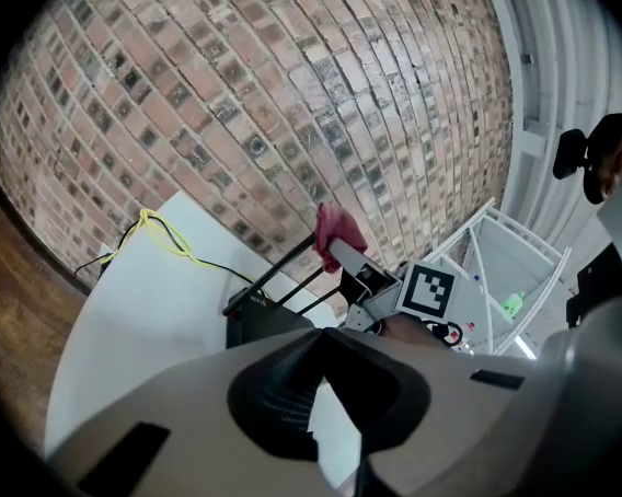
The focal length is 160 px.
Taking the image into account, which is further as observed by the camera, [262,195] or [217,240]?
[262,195]

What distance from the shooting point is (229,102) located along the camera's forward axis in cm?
27.9

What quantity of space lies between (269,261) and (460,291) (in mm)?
1117

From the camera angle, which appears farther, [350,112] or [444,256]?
[444,256]

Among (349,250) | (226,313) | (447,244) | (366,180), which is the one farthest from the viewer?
(447,244)

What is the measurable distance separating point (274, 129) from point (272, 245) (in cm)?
34.2

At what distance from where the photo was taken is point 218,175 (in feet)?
1.22

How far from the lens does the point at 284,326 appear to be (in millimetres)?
336

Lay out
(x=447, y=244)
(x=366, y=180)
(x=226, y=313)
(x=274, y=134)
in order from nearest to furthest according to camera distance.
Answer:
(x=226, y=313)
(x=274, y=134)
(x=366, y=180)
(x=447, y=244)

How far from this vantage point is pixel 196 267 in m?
0.29

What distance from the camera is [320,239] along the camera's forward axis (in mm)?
259

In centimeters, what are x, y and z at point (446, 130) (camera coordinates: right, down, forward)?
(51.2, -45.6, 43.0)

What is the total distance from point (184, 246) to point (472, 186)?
1.26m

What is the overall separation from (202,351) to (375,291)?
26.1cm

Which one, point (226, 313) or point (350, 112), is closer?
point (226, 313)

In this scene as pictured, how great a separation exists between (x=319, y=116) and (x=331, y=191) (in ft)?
0.69

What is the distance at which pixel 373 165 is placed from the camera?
0.46 metres

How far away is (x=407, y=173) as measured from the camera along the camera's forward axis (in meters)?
0.51

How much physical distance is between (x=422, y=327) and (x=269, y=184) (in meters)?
0.45

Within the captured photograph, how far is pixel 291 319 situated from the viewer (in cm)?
38.3

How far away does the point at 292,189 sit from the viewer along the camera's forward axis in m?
0.45

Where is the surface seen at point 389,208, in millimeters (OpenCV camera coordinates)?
(300, -155, 583)

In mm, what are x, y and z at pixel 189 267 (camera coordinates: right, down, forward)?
(-223, 36, 271)
